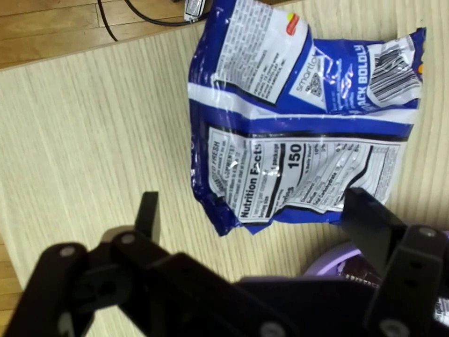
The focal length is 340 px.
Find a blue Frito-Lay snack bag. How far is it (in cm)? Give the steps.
Pixel: (283, 150)
Edges: (190, 107), (402, 154)
Apparent size = √((402 - 190)² + (154 - 107)²) = 217 px
Physical size ≈ 11.6 cm
Distance = focal length × physical size / apparent size = 340 × 11.6 / 217 = 18.2 cm
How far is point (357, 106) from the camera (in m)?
0.19
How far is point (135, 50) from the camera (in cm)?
21.4
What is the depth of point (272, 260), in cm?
25.2
